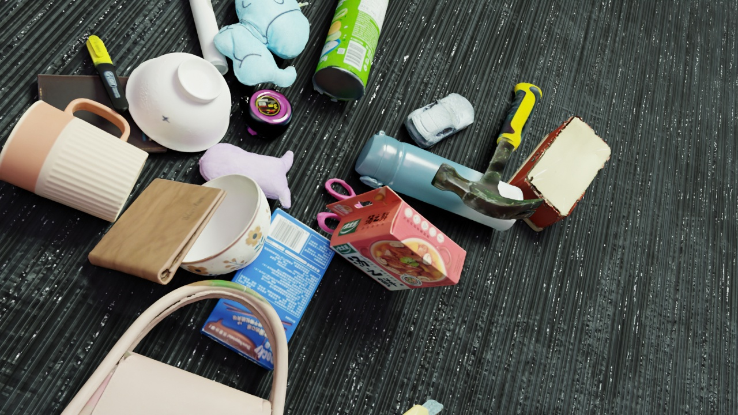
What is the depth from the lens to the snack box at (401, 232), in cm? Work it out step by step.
Opposite edges: (344, 199), (448, 285)
Physical size parallel to the image plane ≈ 14.9 cm
Size in the image = √((448 − 344)² + (285 − 199)²) = 135 px
Focal length ≈ 530 px
Distance from the camera = focal length × physical size ÷ size in the image = 530 × 14.9 ÷ 135 = 58.5 cm
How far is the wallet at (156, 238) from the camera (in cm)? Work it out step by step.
Opposite edges: (89, 261), (224, 192)
Physical size parallel to the image plane ≈ 15.2 cm
Size in the image = √((224 − 89)² + (261 − 192)²) = 152 px
Distance from the camera = focal length × physical size ÷ size in the image = 530 × 15.2 ÷ 152 = 53.0 cm
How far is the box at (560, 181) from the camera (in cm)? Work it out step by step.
Opposite edges: (595, 134), (524, 220)
Physical size parallel to the image plane ≈ 16.2 cm
Size in the image = √((595 − 524)² + (220 − 134)²) = 112 px
Distance from the camera = focal length × physical size ÷ size in the image = 530 × 16.2 ÷ 112 = 76.7 cm
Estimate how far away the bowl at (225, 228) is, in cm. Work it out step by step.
Opposite edges: (242, 175), (214, 276)
Physical size parallel to the image plane ≈ 10.9 cm
Size in the image = √((242 − 214)² + (276 − 175)²) = 105 px
Distance from the camera = focal length × physical size ÷ size in the image = 530 × 10.9 ÷ 105 = 55.0 cm
